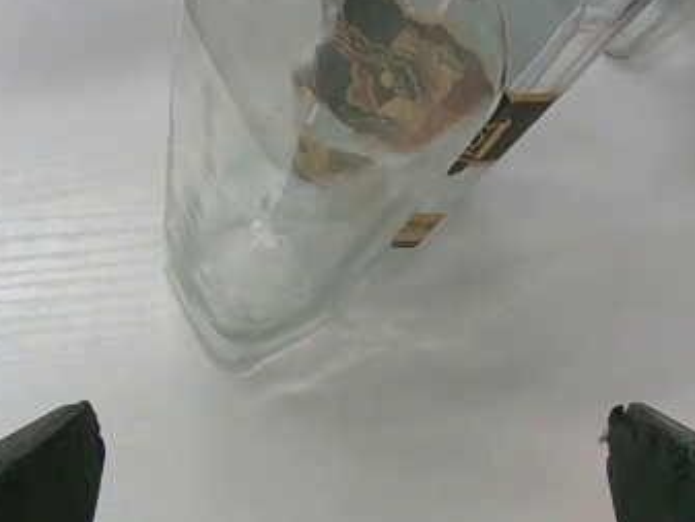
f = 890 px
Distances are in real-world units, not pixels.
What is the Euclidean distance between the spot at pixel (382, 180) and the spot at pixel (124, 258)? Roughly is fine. roughly 7 inches
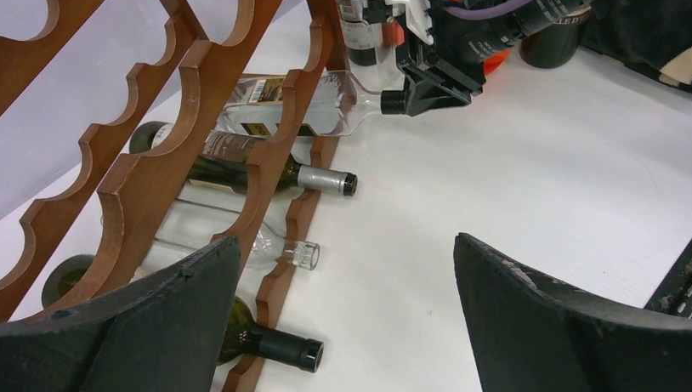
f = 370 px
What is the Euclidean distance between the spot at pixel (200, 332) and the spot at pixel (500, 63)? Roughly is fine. roughly 21 inches
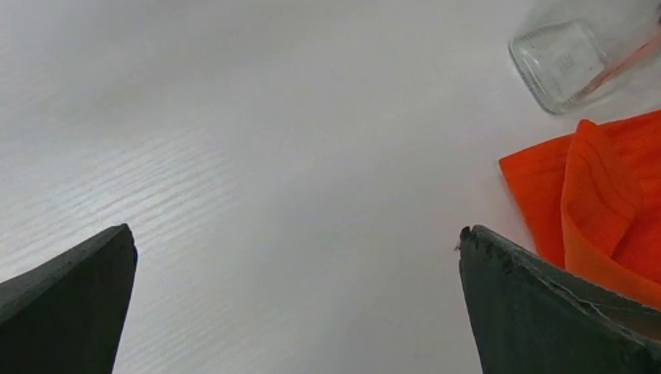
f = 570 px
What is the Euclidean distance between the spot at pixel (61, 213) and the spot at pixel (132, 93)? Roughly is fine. roughly 3 inches
